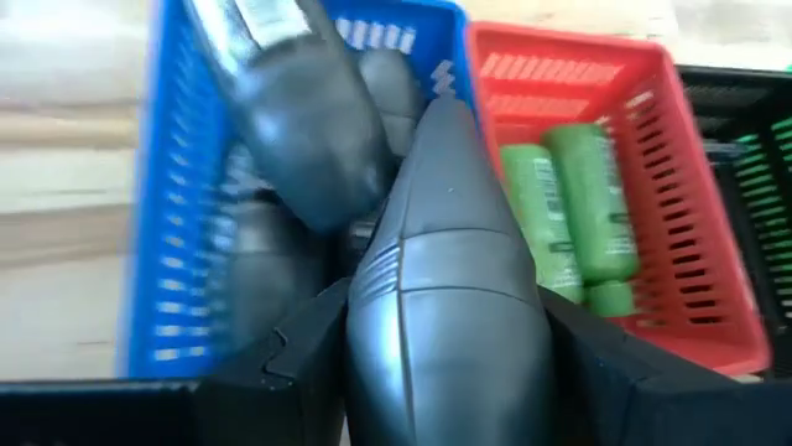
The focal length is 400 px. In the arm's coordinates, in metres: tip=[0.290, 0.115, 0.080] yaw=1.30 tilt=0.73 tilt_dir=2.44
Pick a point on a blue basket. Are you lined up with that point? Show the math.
Blue basket: at (149, 236)
Going straight down, the gripper lands at: (436, 296)
Offset right in the image: about -0.079 m
Offset up in the image: about 0.019 m
Image right, in the arm's axes = (cos(yaw), sin(yaw)) = (cos(1.30), sin(1.30)) = (0.267, 0.964)
Image up, in the arm's axes = (-sin(yaw), cos(yaw)) = (-0.964, 0.267)
Move = offset right * image right + offset up * image up = -0.079 * (0.267, 0.964) + 0.019 * (-0.964, 0.267) = (-0.039, -0.071) m
Target = tip + move = (0.290, 0.115) + (-0.039, -0.071) = (0.251, 0.044) m
Distance to move = sqrt((-0.039)^2 + (-0.071)^2) = 0.081 m
Lined up (within 0.02 m)? 0.081 >= 0.02, so no
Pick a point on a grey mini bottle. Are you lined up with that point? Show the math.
Grey mini bottle: at (297, 118)
Going straight down, the gripper lands at: (436, 296)
Offset right in the image: about -0.040 m
Offset up in the image: about 0.048 m
Image right, in the arm's axes = (cos(yaw), sin(yaw)) = (cos(1.30), sin(1.30)) = (0.267, 0.964)
Image up, in the arm's axes = (-sin(yaw), cos(yaw)) = (-0.964, 0.267)
Move = offset right * image right + offset up * image up = -0.040 * (0.267, 0.964) + 0.048 * (-0.964, 0.267) = (-0.057, -0.026) m
Target = tip + move = (0.290, 0.115) + (-0.057, -0.026) = (0.233, 0.089) m
Distance to move = sqrt((-0.057)^2 + (-0.026)^2) = 0.063 m
Lined up (within 0.02 m)? 0.063 >= 0.02, so no
